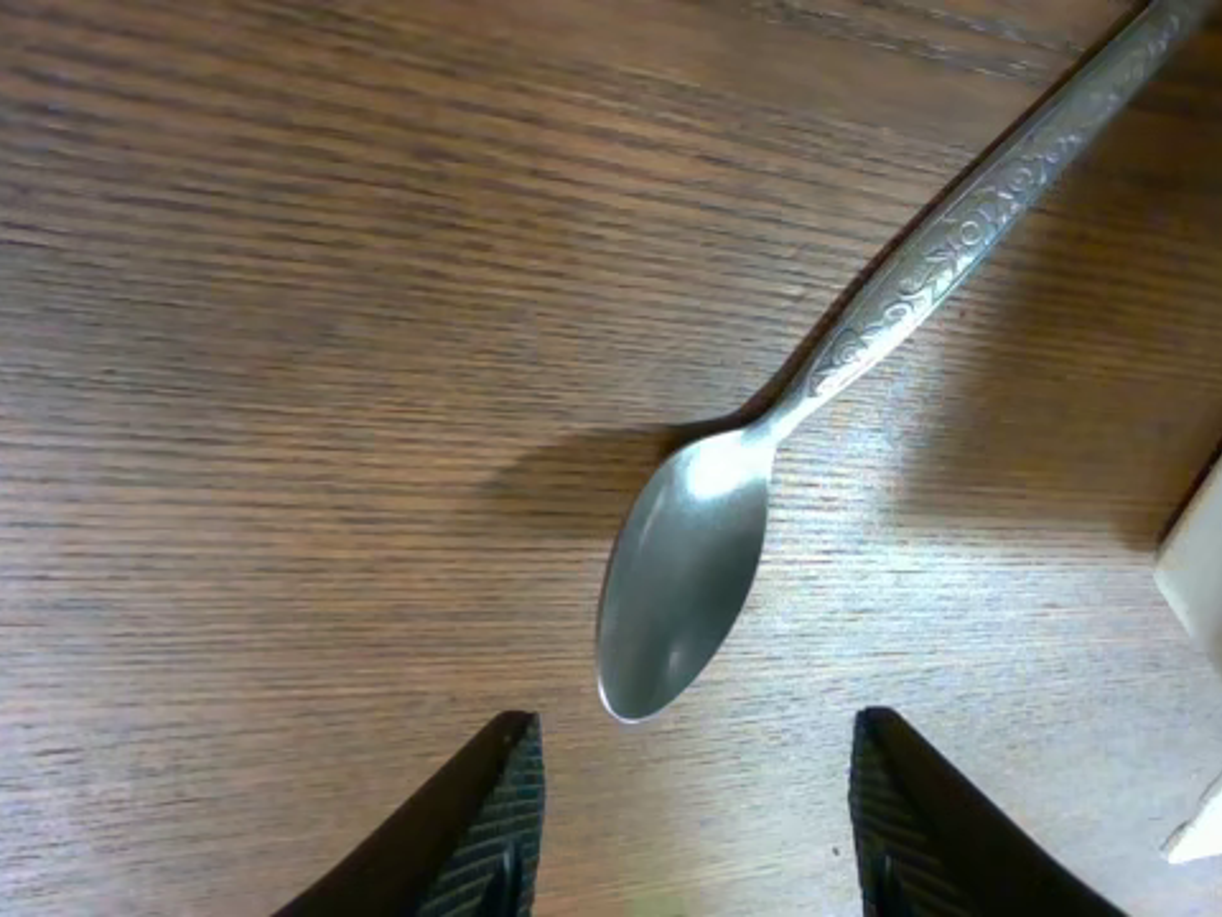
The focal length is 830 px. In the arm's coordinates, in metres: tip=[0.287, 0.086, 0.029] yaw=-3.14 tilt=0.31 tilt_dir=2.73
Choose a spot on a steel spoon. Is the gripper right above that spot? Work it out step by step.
Steel spoon: pixel (686, 556)
Going straight down, the gripper lands at: (627, 547)
Error right in the picture ≈ 0.009 m
Error up in the picture ≈ -0.003 m
Picture right, in the arm's axes = (cos(yaw), sin(yaw)) = (cos(-3.14), sin(-3.14)) = (-1.000, -0.002)
Picture up, in the arm's axes = (-sin(yaw), cos(yaw)) = (0.002, -1.000)
Move = error right × picture right + error up × picture up = 0.009 × (-1.000, -0.002) + (-0.003) × (0.002, -1.000) = (-0.009, 0.003) m
Target = tip + move = (0.287, 0.086) + (-0.009, 0.003) = (0.278, 0.089) m
Distance to move = √((-0.009)² + 0.003²) = 0.009 m
Lined up (within 0.02 m)? 0.009 < 0.02, so yes
